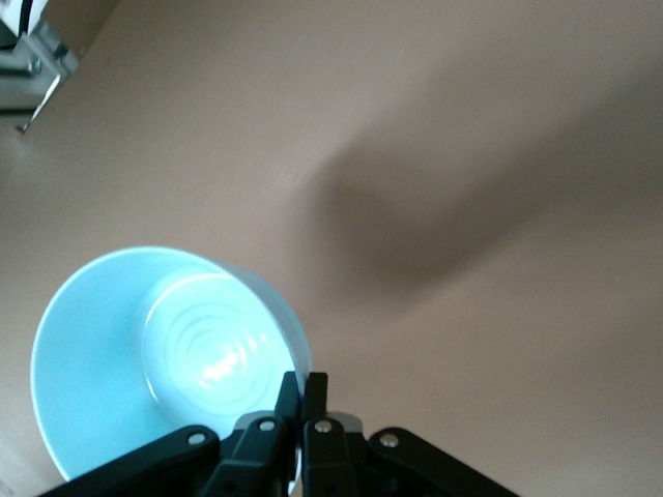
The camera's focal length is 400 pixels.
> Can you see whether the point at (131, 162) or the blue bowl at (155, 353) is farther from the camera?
The point at (131, 162).
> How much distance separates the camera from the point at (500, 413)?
Approximately 30.5 centimetres.
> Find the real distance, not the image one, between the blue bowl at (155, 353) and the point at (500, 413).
It comes to 25.2 centimetres.
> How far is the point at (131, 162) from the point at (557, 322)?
About 33.9 centimetres.
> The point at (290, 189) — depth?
Maybe 29.1 centimetres.
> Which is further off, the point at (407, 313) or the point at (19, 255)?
The farther one is the point at (19, 255).
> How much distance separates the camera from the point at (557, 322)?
The camera is 27.1 centimetres from the point at (557, 322).
